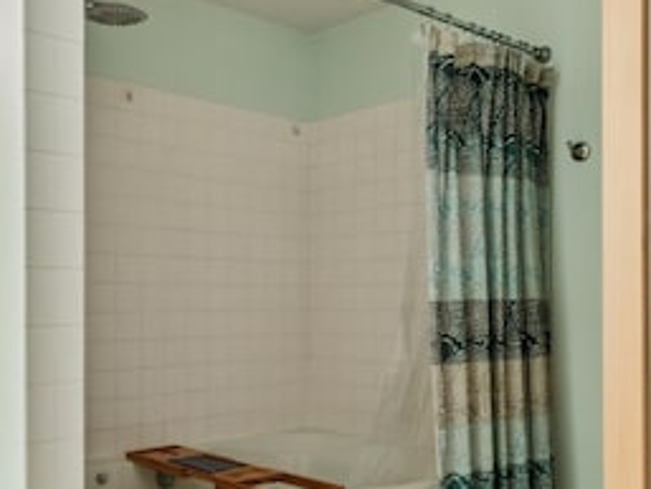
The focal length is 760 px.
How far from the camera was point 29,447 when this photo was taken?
148cm

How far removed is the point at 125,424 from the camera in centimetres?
293

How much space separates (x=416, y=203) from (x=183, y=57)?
4.27ft

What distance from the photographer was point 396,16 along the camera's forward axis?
11.6ft

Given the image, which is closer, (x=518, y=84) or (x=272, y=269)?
(x=518, y=84)

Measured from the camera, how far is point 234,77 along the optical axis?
11.5ft

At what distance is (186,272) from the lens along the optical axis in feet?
10.5

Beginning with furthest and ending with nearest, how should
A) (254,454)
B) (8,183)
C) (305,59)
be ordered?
1. (305,59)
2. (254,454)
3. (8,183)

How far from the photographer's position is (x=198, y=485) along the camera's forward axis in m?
2.84

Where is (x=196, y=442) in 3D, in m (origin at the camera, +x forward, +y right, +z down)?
(3.19, -0.57, 0.86)

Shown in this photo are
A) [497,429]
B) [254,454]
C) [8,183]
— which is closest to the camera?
[8,183]

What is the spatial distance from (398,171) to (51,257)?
2.08 meters

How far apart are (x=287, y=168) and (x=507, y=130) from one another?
122 centimetres

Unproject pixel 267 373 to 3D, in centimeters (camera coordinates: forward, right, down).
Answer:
(350, -28, 61)

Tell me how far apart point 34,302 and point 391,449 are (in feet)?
4.86

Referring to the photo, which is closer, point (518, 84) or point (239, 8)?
point (518, 84)

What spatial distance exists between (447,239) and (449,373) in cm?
43

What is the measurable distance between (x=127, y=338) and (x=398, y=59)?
1714 mm

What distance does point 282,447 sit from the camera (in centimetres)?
335

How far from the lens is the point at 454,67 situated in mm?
2640

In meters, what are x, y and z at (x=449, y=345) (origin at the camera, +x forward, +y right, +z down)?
(2.49, 0.39, 0.33)

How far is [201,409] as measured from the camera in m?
3.21

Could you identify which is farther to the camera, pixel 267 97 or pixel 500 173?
pixel 267 97
